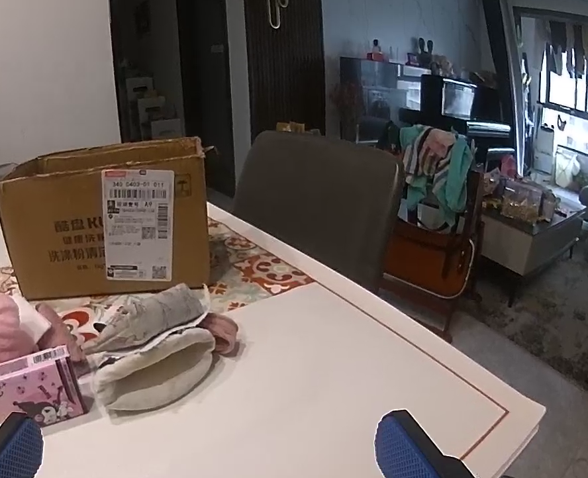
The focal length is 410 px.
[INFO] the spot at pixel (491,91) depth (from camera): 162.8 inches
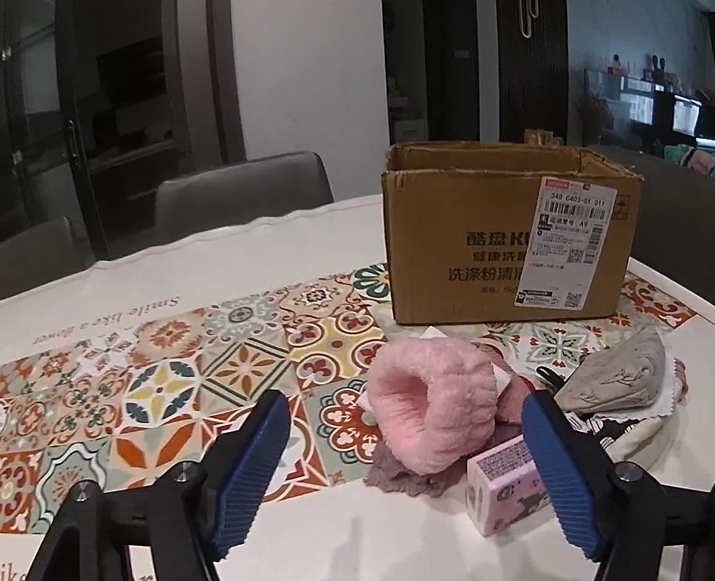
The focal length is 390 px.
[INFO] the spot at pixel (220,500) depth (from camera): 2.7 inches
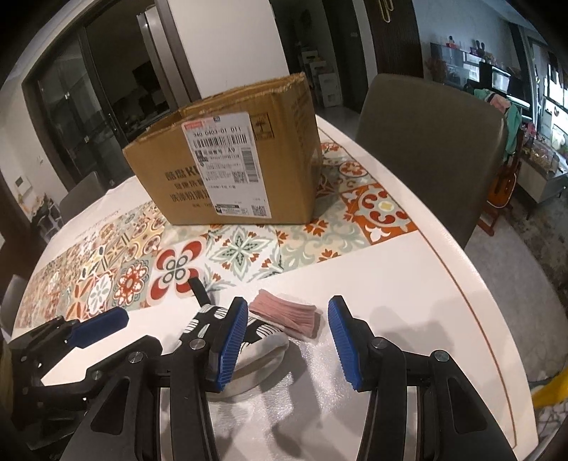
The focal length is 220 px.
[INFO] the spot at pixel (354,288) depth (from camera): 7.3 inches
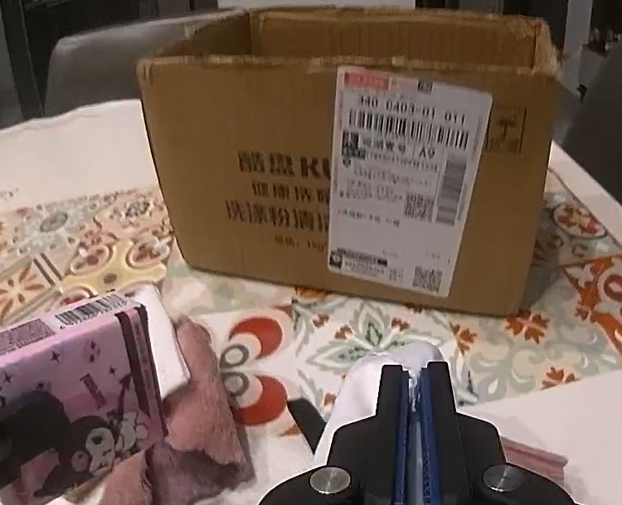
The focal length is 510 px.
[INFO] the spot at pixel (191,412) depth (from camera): 8.7 inches
